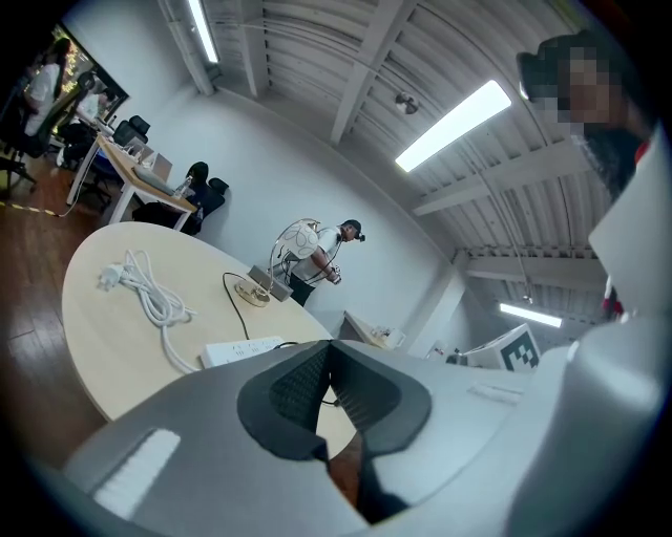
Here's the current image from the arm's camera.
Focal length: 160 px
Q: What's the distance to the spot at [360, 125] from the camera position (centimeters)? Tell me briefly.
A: In camera coordinates, the spot at [360, 125] has a depth of 176.0 centimeters.
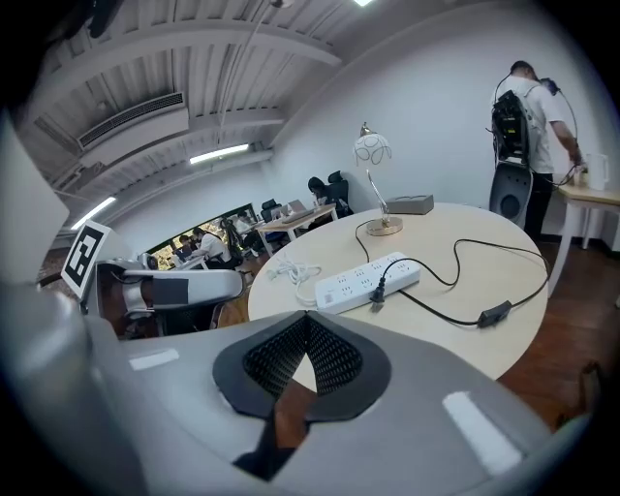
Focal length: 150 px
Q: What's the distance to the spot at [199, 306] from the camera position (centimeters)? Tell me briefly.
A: In camera coordinates, the spot at [199, 306] has a depth of 9.2 centimeters.
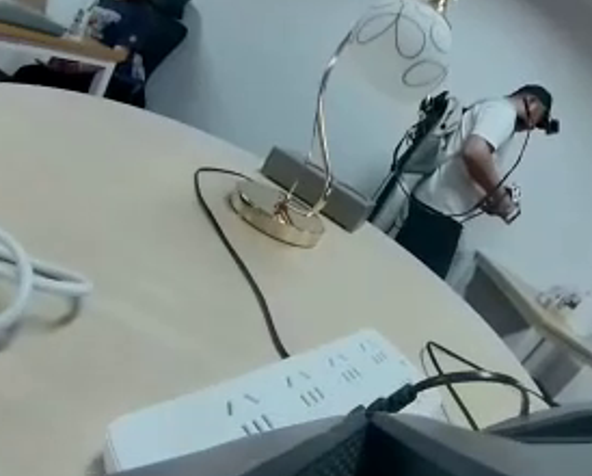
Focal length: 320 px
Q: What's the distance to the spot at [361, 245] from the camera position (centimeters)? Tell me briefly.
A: In camera coordinates, the spot at [361, 245] has a depth of 62.5 centimeters.
